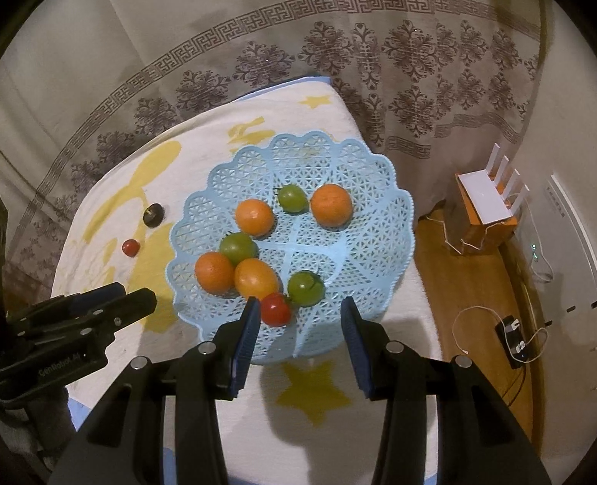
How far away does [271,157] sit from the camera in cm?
24.3

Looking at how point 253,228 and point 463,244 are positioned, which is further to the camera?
point 463,244

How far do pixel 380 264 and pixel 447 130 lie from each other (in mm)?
665

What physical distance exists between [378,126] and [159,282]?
0.521m

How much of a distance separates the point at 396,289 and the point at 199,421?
17.5 cm

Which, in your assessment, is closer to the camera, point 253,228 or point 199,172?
point 253,228

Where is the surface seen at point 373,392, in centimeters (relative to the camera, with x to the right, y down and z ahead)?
(2.4, 4.9, 6.2)

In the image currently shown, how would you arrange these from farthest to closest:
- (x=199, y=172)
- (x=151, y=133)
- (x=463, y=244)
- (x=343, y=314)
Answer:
1. (x=463, y=244)
2. (x=151, y=133)
3. (x=199, y=172)
4. (x=343, y=314)

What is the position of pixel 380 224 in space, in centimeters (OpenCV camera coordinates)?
(6.8, -1.5, 18.6)

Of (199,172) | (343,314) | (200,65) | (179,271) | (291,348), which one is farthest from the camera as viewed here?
(200,65)

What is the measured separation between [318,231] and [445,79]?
566 mm

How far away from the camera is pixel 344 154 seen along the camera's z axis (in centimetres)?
21.2

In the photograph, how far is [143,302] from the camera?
12.8 centimetres

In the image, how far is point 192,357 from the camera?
7.0 cm

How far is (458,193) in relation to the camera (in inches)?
28.14

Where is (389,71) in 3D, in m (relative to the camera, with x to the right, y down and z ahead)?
(0.196, -0.373, 0.383)

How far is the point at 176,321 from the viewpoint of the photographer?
22.9cm

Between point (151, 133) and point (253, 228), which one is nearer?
point (253, 228)

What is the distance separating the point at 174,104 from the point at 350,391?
0.649m

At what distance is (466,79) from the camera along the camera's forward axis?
1.360 ft

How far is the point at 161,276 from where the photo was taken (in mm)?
267

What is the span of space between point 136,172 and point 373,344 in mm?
572

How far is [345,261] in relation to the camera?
0.204m
